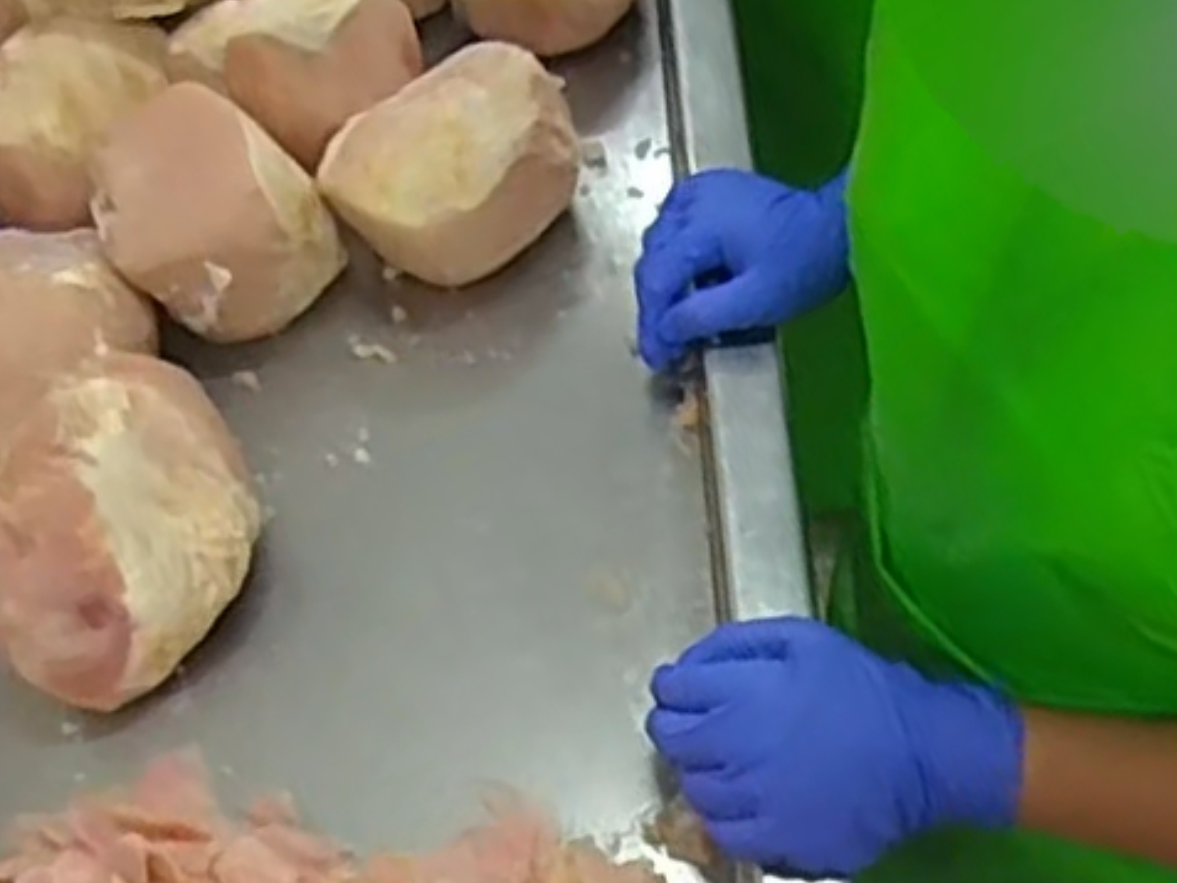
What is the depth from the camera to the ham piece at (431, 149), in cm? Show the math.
Opposite edges: (340, 217), (559, 79)
Physical size across the view: about 13.5 cm
Size in the image = sqrt((559 - 340)^2 + (217 - 79)^2) = 259 px
Focal length: about 1500 px
Distance from the camera = focal length * physical size / size in the image = 1500 * 13.5 / 259 = 78.2 cm
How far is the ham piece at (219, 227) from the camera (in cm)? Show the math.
Opposite edges: (115, 125), (303, 312)
Physical size across the view: about 13.8 cm
Size in the image = sqrt((303 - 115)^2 + (312 - 125)^2) = 265 px
Distance from the camera = focal length * physical size / size in the image = 1500 * 13.8 / 265 = 78.1 cm
